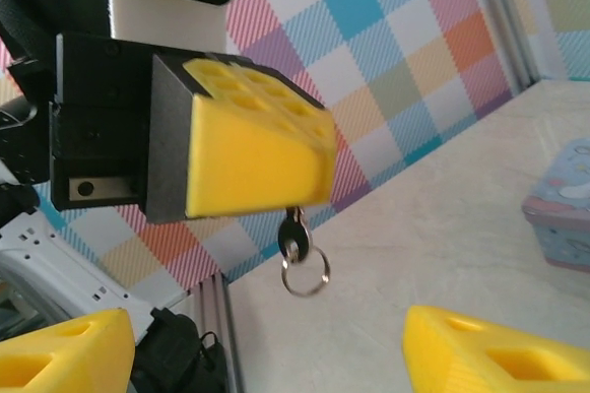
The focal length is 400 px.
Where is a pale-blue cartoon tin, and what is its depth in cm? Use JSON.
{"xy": [561, 201], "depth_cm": 38.1}
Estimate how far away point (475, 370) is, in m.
0.063
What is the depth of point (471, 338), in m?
0.072
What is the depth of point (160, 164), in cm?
12.7
